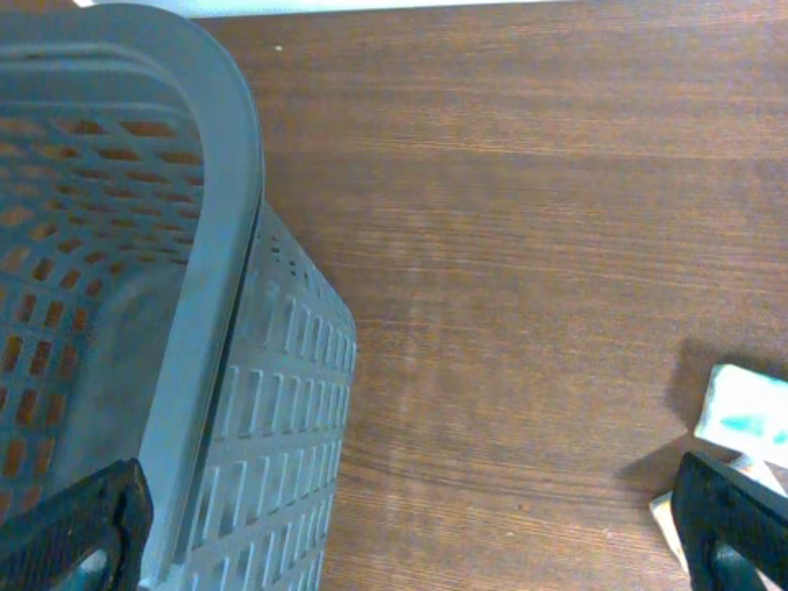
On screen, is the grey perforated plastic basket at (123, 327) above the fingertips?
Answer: yes
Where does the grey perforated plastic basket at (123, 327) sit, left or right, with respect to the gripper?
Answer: left
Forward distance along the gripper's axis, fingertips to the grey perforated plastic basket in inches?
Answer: 12.7
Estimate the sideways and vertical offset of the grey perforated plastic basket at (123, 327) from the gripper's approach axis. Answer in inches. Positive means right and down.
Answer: (-9.8, 5.9)
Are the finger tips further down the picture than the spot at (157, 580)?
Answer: no
